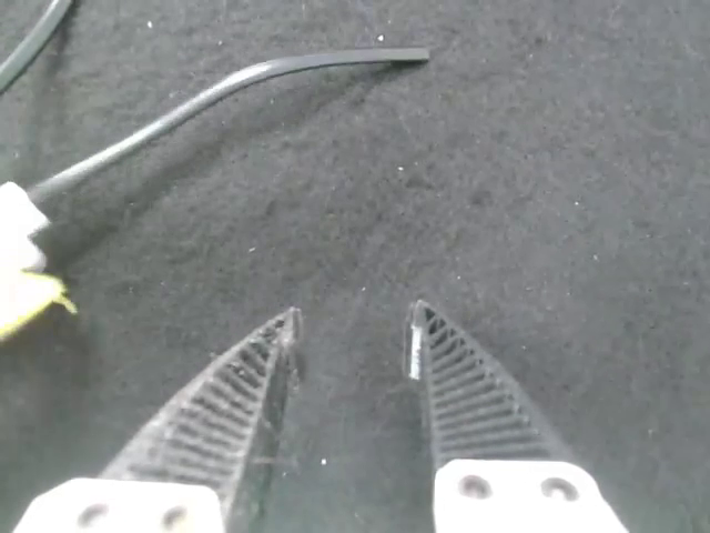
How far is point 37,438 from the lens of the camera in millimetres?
143

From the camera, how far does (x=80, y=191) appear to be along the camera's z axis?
0.15 meters

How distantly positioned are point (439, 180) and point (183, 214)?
0.267 ft

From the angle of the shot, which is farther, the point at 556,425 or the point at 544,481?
the point at 556,425

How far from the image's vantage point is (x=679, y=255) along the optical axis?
0.17m

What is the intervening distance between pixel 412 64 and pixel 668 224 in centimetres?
9.9

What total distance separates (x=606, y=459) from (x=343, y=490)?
0.08m

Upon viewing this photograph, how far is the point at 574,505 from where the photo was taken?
73 millimetres

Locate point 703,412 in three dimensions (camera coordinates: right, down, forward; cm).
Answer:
(11.1, 4.8, 15.7)

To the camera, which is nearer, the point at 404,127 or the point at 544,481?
the point at 544,481

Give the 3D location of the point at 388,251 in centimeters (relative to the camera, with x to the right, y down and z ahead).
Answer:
(1.3, -0.2, 15.8)

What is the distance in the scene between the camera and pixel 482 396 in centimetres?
9.7

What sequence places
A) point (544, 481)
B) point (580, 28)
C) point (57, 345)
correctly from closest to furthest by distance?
point (544, 481), point (57, 345), point (580, 28)

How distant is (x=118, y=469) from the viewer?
8.0 centimetres

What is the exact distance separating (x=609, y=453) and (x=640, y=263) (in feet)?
0.20

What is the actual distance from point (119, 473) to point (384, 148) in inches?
4.68

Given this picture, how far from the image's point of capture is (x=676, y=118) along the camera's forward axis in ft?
0.57

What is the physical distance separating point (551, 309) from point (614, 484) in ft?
0.18

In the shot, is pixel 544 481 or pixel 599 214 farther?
pixel 599 214

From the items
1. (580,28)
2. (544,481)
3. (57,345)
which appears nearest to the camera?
(544,481)

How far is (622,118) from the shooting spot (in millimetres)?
171

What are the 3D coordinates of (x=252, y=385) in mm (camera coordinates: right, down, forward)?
(-19, 25, 99)

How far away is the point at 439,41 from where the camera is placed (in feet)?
0.56
